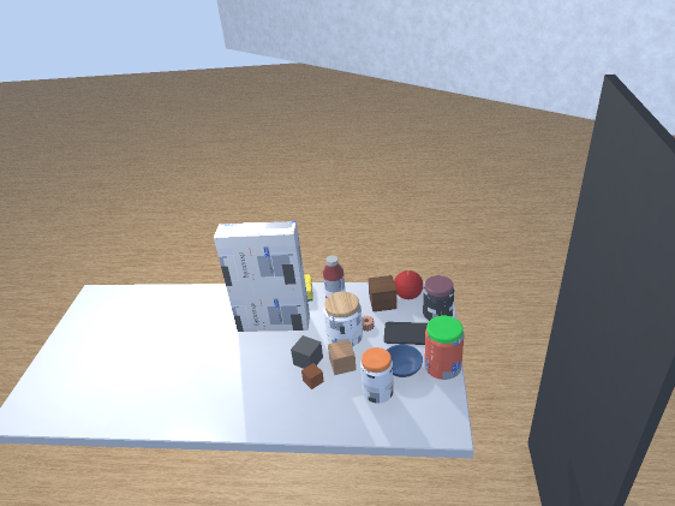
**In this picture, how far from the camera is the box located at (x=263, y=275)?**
It's 1.30 m away.

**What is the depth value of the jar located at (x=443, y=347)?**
Looks like 1.18 m.

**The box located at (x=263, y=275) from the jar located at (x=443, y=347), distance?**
The distance is about 0.44 m.

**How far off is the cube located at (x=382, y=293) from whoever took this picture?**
About 1.41 m from the camera.

